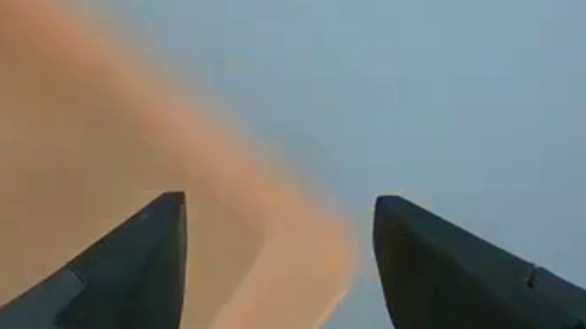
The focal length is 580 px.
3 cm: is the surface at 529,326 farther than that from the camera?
Yes
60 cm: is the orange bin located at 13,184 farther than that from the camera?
No
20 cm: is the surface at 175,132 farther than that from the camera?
Yes
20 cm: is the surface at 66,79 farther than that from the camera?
Yes
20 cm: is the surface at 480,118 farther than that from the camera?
Yes
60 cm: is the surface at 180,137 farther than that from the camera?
No
